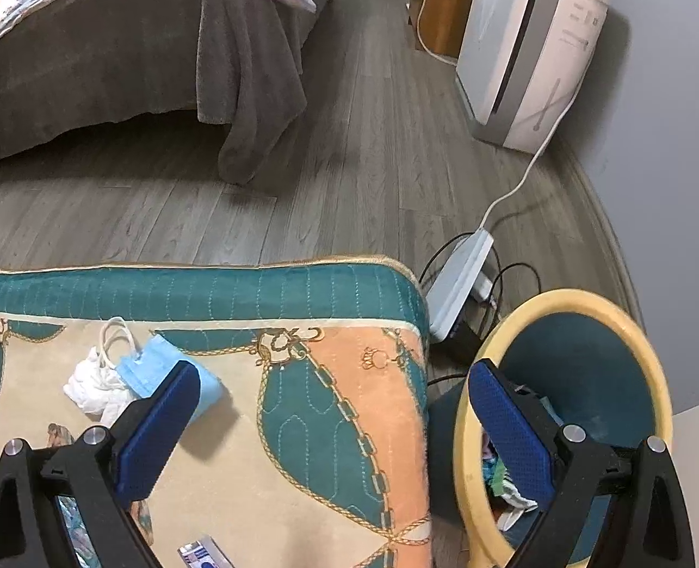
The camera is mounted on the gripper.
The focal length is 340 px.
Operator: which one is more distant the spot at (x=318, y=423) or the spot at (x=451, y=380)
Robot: the spot at (x=451, y=380)
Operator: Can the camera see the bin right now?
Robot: yes
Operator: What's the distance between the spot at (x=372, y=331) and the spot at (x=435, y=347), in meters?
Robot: 0.269 m
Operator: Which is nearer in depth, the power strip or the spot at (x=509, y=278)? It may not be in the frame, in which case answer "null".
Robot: the power strip
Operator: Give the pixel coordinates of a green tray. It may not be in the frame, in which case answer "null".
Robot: null
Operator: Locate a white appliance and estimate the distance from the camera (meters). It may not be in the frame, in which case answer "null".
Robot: (x=528, y=37), 0.518 m
